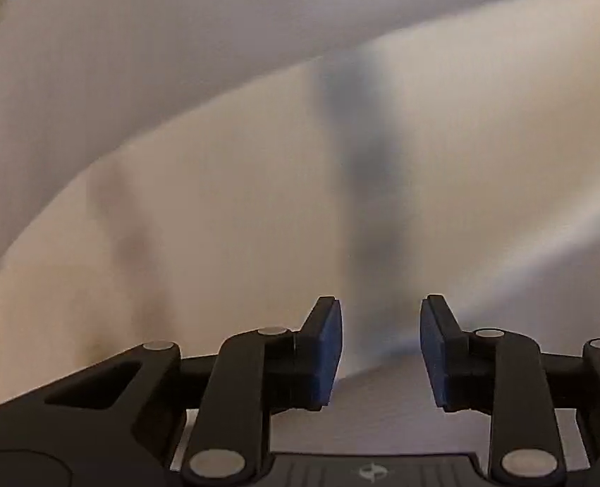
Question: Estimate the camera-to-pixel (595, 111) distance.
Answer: 5.8 in

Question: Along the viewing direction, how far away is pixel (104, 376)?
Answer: 3.5 in

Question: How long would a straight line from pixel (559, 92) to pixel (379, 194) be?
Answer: 2.9 in

